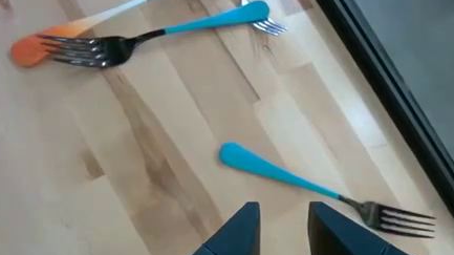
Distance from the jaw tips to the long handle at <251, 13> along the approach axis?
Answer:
26.0 centimeters.
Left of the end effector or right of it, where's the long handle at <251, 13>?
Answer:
Left.
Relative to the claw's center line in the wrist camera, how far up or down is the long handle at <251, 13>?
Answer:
Up 7.3 centimeters.
